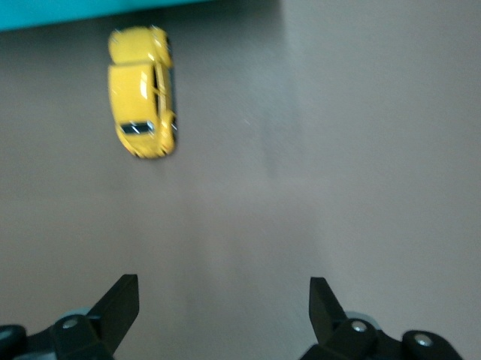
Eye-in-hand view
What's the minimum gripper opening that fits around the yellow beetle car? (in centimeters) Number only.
5.0
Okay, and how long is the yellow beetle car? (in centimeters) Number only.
10.7
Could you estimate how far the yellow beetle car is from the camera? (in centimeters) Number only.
22.4
